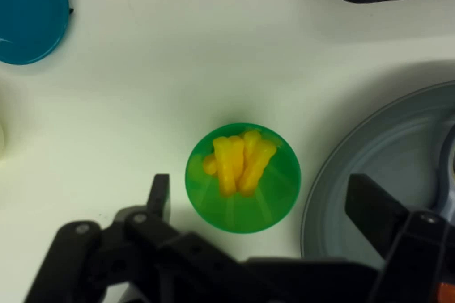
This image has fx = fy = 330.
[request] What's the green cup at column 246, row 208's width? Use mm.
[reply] 80 millimeters.
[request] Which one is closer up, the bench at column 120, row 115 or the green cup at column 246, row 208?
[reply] The green cup.
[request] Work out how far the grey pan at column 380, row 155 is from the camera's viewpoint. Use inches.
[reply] 10.9 inches.
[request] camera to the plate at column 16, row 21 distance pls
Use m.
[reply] 0.289 meters.
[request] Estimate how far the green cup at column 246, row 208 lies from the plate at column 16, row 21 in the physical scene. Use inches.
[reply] 10.0 inches.
